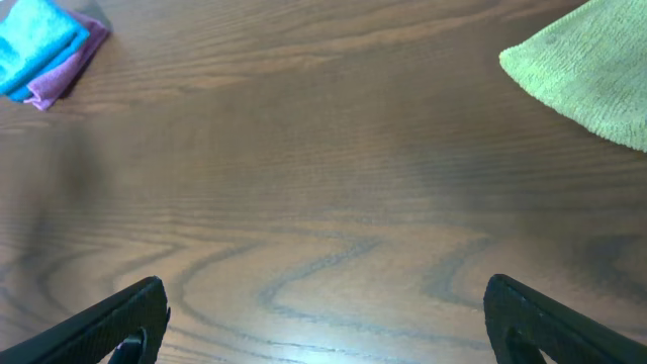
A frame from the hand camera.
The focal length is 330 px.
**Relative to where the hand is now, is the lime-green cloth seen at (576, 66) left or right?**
Should be right.

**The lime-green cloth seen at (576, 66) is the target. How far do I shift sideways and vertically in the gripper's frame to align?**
Move 17.3cm right and 5.0cm up.

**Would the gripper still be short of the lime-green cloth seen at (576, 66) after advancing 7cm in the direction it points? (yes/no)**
Yes

